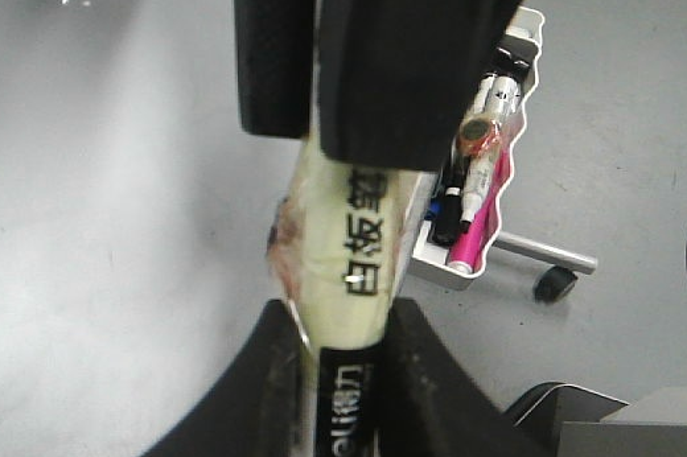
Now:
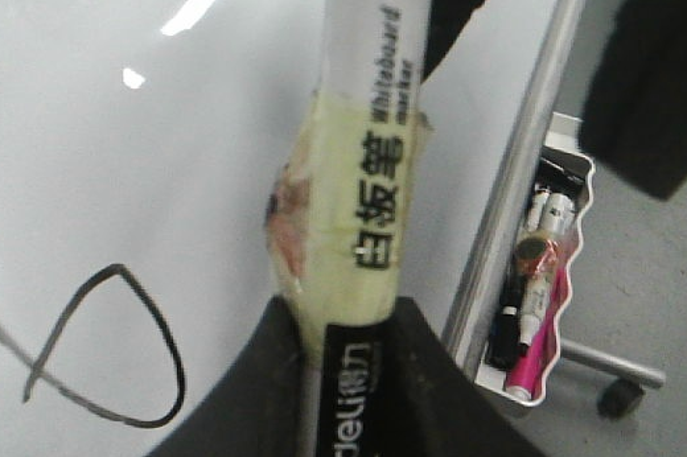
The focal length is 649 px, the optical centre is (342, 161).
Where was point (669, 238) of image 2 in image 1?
[606, 135]
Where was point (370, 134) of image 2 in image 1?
moved
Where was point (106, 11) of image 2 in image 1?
out of view
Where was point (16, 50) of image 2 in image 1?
out of view
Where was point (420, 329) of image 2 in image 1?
on the gripper
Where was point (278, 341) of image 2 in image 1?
on the gripper
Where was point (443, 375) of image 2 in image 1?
on the gripper
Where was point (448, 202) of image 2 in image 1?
hidden
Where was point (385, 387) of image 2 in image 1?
on the gripper
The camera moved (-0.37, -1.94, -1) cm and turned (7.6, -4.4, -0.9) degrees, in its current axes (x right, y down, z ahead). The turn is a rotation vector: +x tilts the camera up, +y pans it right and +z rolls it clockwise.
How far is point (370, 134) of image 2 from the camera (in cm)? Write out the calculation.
Match in image 1: it moved, so can't triangulate
Estimated depth ≈ 8.6 cm
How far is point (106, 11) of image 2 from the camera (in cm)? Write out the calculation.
Match in image 1: out of view, so can't triangulate
Estimated depth ≈ 16.8 cm
